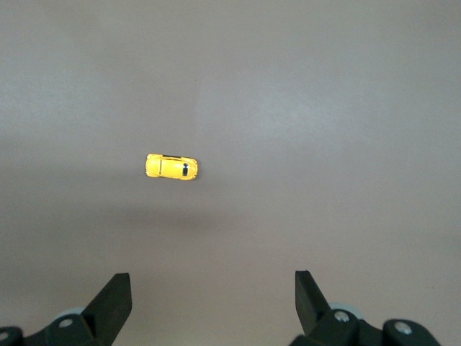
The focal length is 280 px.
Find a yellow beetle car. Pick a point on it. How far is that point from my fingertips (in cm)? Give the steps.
Where the fingertips would meet: pixel (213, 275), depth ≈ 16.4 cm
Yellow beetle car: pixel (160, 166), depth ≈ 55.0 cm
Ahead = object depth - fingertip depth = 55.0 - 16.4 = 38.6 cm
Right of the fingertips ≈ -13.0 cm
Down from the fingertips ≈ -7.6 cm
Straight-line distance = sqrt(ahead^2 + right^2 + down^2) = sqrt(38.6^2 + (-13.0)^2 + (-7.6)^2) = 41.4 cm
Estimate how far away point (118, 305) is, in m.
0.134
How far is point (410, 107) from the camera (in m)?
0.557
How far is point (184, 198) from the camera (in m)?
0.597
